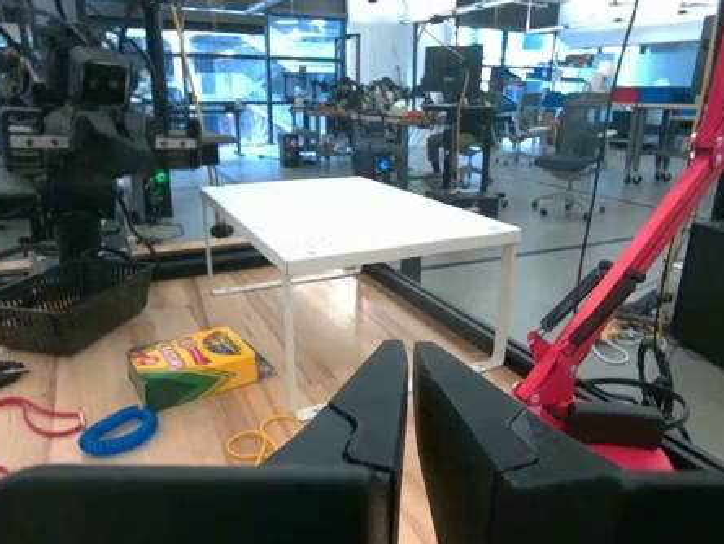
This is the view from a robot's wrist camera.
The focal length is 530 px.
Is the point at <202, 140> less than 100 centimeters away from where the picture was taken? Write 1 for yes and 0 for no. 1
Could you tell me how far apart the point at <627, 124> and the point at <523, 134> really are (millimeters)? 929 millimeters
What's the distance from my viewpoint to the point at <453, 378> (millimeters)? 86 millimeters
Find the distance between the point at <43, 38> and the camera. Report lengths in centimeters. 52 centimeters
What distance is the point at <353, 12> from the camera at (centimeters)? 393 centimeters
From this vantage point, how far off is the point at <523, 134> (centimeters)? 417 centimeters
